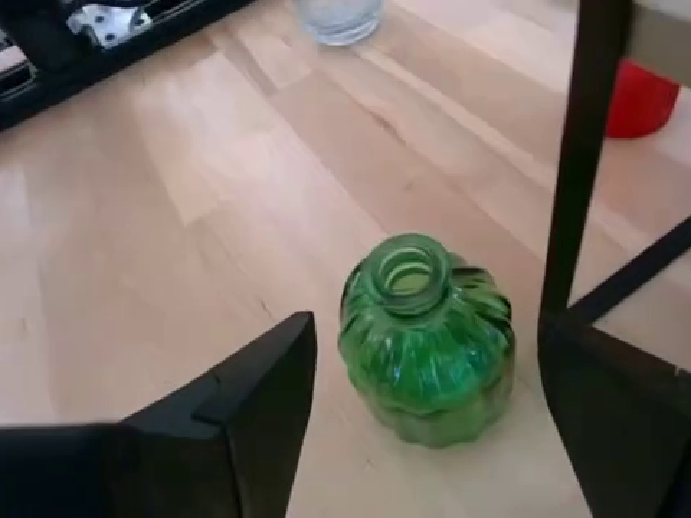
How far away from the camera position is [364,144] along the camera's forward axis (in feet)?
0.983

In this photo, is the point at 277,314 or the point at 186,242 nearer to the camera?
the point at 277,314

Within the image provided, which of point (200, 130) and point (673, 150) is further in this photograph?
point (200, 130)

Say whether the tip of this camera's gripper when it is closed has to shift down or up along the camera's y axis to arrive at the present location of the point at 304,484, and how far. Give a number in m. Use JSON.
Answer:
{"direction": "down", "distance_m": 0.073}

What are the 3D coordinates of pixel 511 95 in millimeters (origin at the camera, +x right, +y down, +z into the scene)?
(106, -104, 290)

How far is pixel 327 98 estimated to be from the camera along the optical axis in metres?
0.340

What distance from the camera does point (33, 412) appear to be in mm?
247

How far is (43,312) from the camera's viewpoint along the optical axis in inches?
11.29

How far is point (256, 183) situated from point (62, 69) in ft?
0.874

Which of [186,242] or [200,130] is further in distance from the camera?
[200,130]

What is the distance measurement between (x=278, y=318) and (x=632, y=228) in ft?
0.586

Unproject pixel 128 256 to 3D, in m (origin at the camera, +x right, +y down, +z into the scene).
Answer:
(-0.133, -0.001, 0.296)

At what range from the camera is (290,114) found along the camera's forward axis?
0.340 m

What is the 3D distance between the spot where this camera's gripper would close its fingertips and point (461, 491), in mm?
99

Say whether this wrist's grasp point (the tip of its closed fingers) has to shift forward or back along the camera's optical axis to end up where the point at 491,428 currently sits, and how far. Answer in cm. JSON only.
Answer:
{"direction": "forward", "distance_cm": 7.4}

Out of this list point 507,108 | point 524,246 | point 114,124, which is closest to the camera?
point 524,246

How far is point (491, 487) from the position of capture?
0.171 meters

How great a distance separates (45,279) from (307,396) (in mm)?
273

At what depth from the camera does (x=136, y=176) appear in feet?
1.131

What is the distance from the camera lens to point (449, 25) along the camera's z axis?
35.3cm

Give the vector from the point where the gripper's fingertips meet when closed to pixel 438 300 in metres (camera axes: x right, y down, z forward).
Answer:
(0.013, -0.005, 0.037)

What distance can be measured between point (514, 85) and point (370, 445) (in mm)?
237

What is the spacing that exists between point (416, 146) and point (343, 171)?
4.8 cm

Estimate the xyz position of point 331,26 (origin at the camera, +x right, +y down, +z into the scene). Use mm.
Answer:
(-10, -180, 361)

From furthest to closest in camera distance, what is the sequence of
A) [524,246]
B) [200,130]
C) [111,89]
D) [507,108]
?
[111,89]
[200,130]
[507,108]
[524,246]

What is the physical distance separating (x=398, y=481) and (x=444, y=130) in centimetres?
20.3

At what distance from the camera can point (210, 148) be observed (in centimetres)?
34.0
